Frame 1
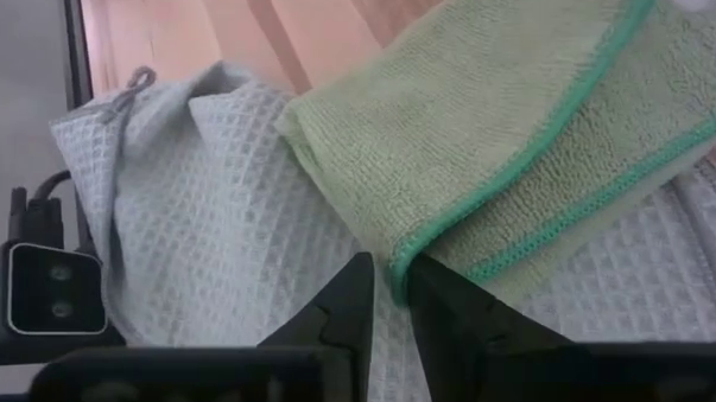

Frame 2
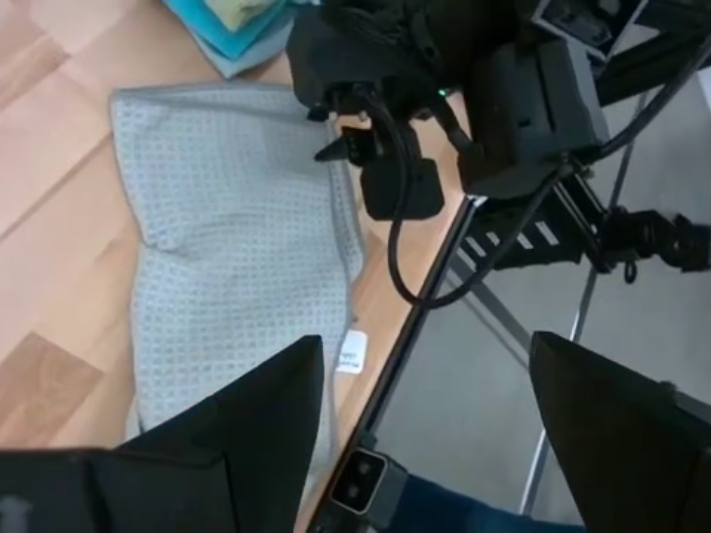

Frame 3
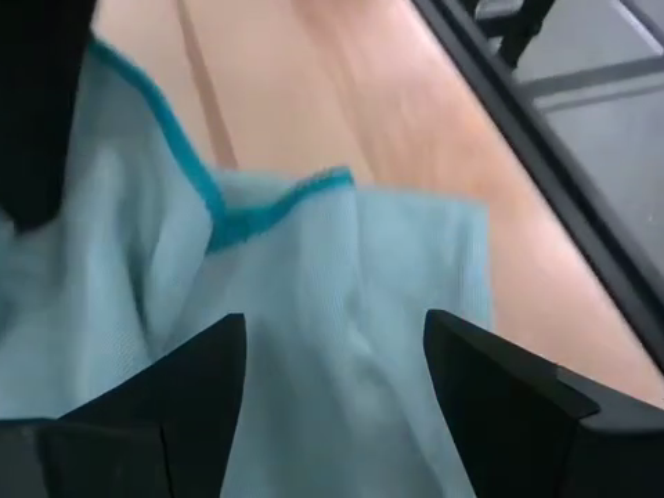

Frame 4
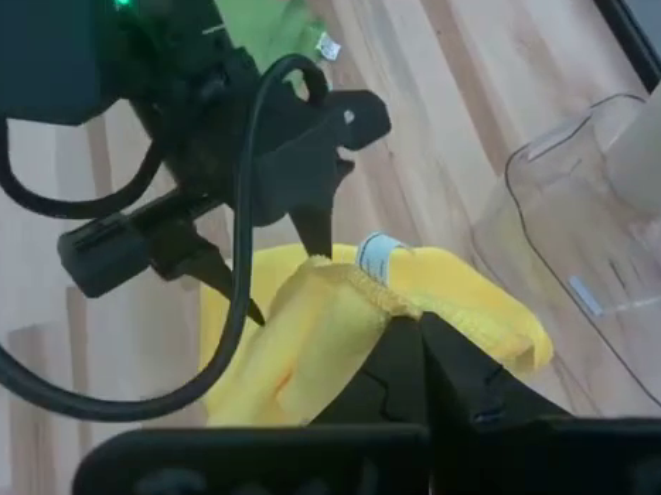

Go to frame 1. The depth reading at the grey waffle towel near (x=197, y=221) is 8.0 in.
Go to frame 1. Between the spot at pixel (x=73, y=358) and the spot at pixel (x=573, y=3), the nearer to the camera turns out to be the spot at pixel (x=73, y=358).
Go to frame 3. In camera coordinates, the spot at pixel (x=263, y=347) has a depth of 4.9 in.
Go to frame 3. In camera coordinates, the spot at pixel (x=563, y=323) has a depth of 5.6 in.
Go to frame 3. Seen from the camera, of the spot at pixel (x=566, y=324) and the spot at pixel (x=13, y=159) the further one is the spot at pixel (x=566, y=324).
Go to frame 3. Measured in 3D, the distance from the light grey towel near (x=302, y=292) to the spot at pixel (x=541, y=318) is 2.9 in.
